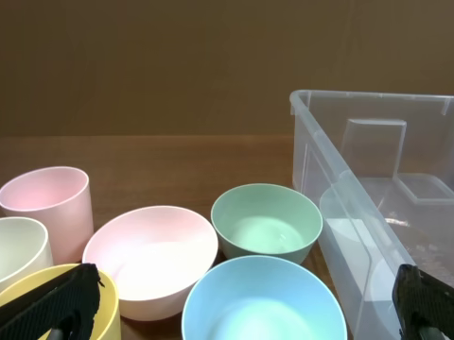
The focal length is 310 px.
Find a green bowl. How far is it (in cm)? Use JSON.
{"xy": [268, 222], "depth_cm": 38.3}
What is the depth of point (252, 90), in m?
0.583
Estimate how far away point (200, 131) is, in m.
0.611
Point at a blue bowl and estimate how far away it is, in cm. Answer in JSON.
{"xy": [259, 298], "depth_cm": 27.8}
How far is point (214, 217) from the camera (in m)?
0.326
